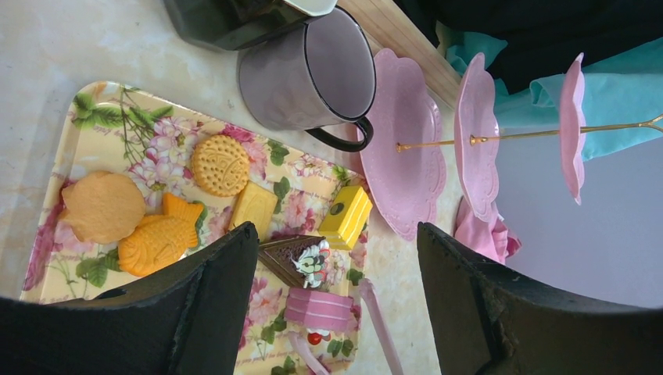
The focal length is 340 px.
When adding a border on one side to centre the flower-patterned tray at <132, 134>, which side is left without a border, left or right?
right
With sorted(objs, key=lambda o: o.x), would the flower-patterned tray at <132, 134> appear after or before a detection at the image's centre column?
before
